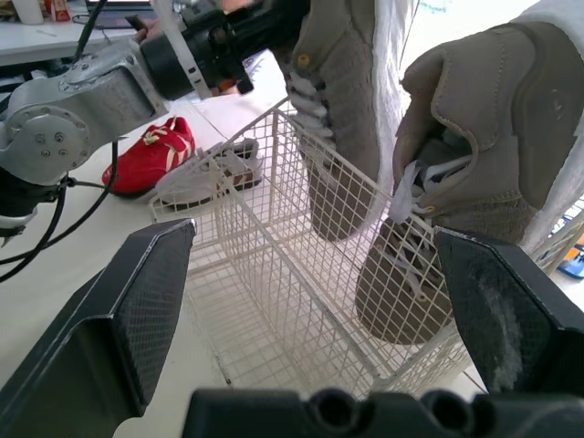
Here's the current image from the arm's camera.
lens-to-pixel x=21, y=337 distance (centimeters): 32.7
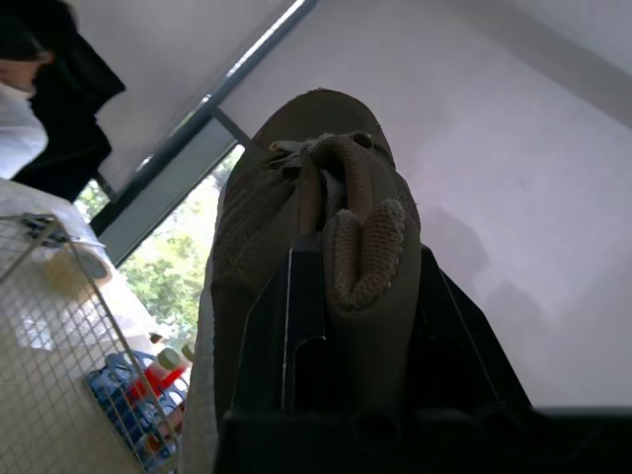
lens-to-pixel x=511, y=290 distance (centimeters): 88.9
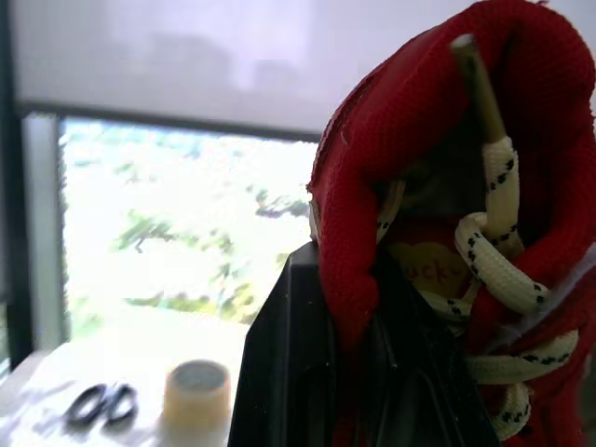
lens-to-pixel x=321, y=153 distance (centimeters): 8.6
